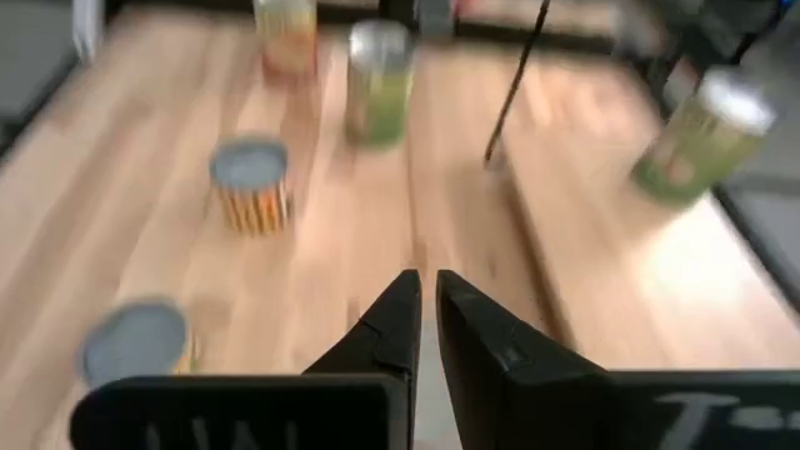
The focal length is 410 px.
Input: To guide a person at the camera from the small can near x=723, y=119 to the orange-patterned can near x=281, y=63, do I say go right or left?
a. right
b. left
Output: b
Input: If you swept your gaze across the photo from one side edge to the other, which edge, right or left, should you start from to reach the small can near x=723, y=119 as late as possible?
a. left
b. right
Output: a
